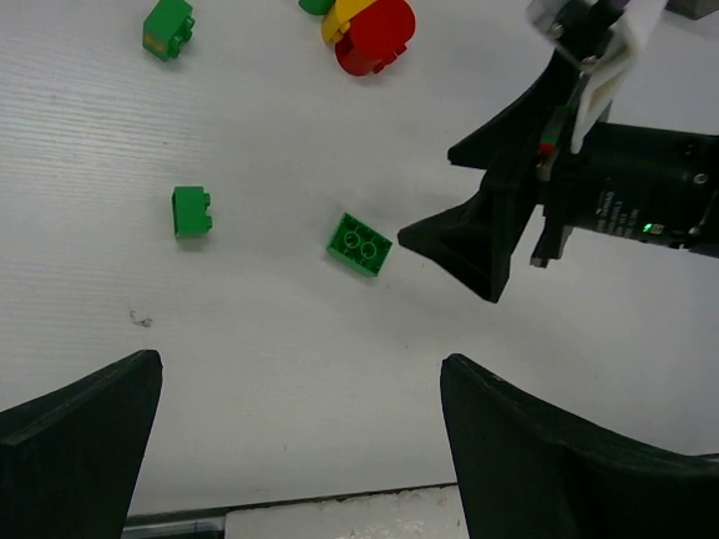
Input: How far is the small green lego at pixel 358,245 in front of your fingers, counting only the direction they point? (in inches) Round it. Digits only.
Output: 8
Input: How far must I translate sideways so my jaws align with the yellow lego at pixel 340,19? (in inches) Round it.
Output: right 1
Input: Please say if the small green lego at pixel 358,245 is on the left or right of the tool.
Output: right
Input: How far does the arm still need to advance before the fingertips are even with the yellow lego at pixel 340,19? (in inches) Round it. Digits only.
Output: 12
